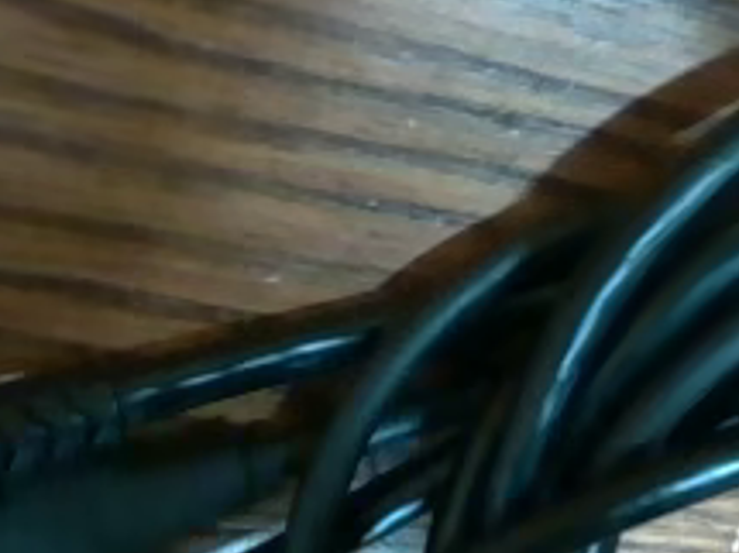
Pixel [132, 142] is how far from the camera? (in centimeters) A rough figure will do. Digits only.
9
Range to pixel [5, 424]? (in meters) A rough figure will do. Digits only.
0.09
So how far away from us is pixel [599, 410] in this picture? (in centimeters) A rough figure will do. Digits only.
9
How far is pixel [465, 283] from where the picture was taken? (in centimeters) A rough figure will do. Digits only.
9
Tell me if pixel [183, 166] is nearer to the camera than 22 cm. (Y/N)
Y
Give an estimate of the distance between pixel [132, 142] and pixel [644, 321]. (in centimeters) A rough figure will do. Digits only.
4
